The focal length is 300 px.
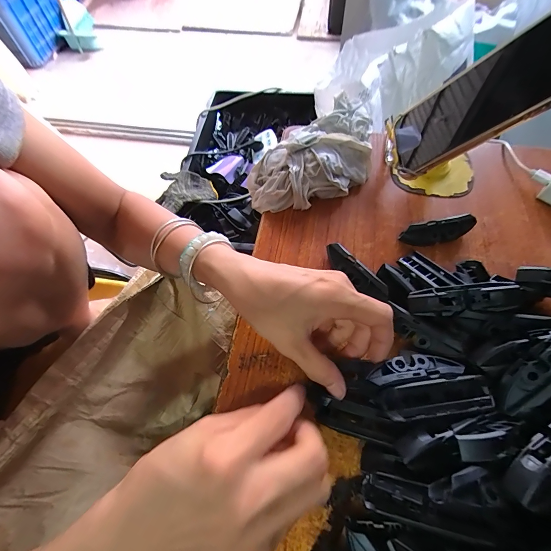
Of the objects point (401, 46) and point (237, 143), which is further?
point (237, 143)

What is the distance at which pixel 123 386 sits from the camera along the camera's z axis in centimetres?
43.9

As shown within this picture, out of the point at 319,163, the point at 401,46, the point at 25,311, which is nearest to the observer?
the point at 25,311

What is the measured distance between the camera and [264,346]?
0.260 metres

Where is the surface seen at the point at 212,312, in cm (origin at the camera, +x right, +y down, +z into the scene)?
(-9.7, 5.7, 46.9)

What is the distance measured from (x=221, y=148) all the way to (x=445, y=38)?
0.578 metres

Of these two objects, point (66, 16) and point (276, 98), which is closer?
point (276, 98)

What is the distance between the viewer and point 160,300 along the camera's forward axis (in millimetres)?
452

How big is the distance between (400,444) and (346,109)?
0.341 meters

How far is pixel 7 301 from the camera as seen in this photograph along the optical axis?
0.205 m

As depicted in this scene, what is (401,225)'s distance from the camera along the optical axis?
31.8cm

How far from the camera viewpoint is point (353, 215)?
32.2 centimetres

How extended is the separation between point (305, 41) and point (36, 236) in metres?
2.018

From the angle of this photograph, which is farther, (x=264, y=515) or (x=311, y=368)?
(x=311, y=368)

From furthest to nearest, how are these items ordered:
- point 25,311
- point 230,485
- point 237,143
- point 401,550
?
point 237,143 → point 25,311 → point 401,550 → point 230,485

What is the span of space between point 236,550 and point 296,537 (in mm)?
72

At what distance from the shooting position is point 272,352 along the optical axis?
0.841 ft

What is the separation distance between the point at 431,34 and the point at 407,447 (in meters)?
0.688

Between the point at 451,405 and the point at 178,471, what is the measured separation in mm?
171

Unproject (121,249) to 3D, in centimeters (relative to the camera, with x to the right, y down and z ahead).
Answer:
(-16.1, -2.7, 31.7)

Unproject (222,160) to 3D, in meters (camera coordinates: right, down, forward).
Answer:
(-0.147, -0.318, 0.842)

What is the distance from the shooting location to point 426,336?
0.234 meters

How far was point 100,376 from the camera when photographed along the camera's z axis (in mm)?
412
